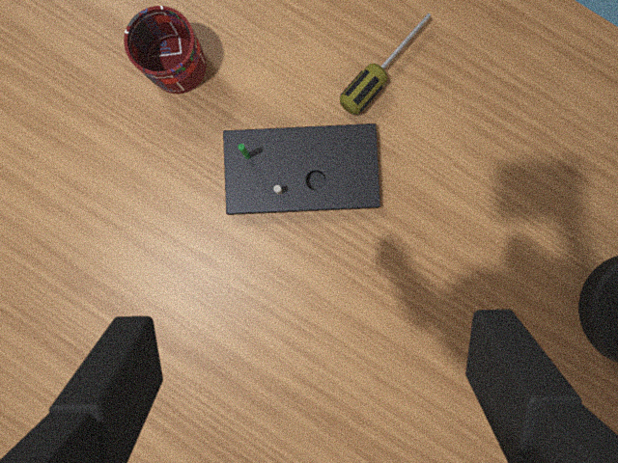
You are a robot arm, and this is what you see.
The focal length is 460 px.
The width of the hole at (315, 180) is 16 millimeters.
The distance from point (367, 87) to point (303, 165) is 77 millimeters.
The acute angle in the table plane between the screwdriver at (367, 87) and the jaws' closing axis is 48 degrees.
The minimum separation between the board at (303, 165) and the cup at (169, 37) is 45 millimeters.
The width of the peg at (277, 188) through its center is 5 millimeters.
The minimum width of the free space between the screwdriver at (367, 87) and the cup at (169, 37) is 111 millimeters.
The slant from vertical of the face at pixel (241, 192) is 90 degrees.
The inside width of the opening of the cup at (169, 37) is 46 millimeters.
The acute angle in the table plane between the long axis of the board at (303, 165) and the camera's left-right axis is 3 degrees.
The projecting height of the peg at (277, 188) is 16 millimeters.
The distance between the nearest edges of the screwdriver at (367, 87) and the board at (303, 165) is 9 millimeters.
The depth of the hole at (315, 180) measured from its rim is 10 millimeters.
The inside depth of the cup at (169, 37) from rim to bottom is 42 millimeters.
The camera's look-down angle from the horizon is 88 degrees.
